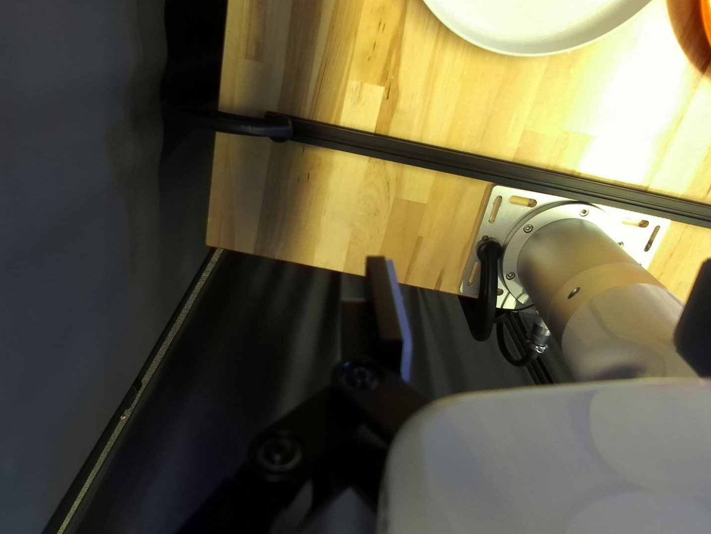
**Question:** How far is the spot at column 107, row 205 from me, looking through this camera?
**Answer:** 544 mm

**Question:** Work out which of the black rail at column 444, row 157 and the spot at column 74, row 35 is closer to the camera.
**Answer:** the spot at column 74, row 35

**Question:** Which has more distance from the camera: the spot at column 706, row 338 or the spot at column 545, row 406?
**Answer:** the spot at column 706, row 338

**Question:** What's the distance to the spot at column 369, row 94 from the camera position?
**Answer:** 505 mm

**Question:** So how far away from us is the spot at column 654, row 124 in this picture?
**Answer:** 519 mm

**Question:** The spot at column 84, row 123 — depth?
**Answer:** 463 mm

**Question:** What is the distance between the spot at column 545, row 406 and the black rail at column 444, row 157, measured point to point?
**Answer:** 472 mm

